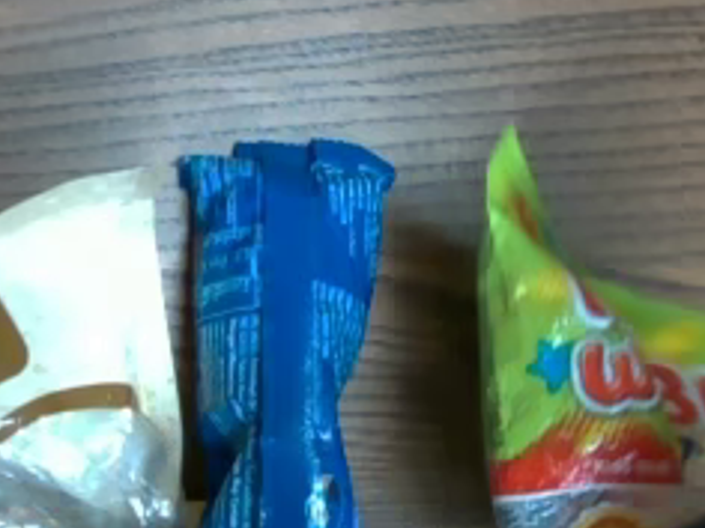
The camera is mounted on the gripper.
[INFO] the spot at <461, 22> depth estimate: 31 cm
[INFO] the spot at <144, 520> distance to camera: 25 cm
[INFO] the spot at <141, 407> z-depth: 25 cm
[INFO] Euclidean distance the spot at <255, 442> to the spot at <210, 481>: 2 cm
